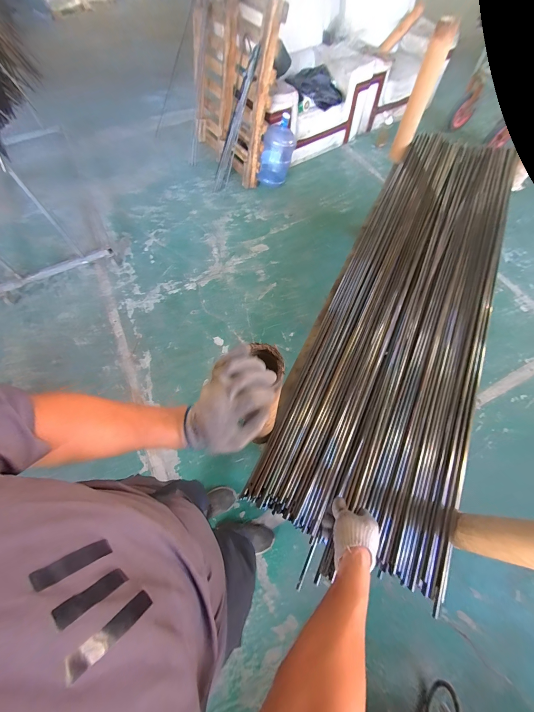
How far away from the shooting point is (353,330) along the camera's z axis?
94.1cm

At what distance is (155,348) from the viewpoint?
1.65 meters

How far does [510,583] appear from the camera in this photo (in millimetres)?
1159

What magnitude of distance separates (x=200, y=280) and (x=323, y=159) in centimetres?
164.0

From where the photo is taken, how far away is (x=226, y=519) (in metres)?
1.27

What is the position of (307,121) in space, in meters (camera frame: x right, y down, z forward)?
(0.321, -1.851, 2.100)

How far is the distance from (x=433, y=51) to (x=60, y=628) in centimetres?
198.5

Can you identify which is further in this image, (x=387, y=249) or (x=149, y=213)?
(x=149, y=213)

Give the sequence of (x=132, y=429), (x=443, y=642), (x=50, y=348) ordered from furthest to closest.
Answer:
(x=50, y=348) → (x=443, y=642) → (x=132, y=429)

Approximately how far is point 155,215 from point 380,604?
275.6cm

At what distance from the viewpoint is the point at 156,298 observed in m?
1.79

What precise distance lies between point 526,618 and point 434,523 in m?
1.01

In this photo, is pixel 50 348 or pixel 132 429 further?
pixel 50 348

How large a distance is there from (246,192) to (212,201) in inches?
11.57

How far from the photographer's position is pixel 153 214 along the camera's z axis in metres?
2.10

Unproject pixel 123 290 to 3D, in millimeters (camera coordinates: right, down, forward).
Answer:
(-976, -450, 1818)

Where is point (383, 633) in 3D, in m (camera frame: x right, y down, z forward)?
(0.509, 1.212, 1.165)

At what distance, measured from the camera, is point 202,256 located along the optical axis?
6.334 ft

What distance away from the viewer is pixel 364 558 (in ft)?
1.46

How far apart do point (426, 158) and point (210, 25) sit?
5.939ft

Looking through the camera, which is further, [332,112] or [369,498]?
[332,112]

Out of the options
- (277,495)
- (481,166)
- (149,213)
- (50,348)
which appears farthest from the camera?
(149,213)

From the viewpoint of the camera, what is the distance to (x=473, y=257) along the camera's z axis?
3.414 ft
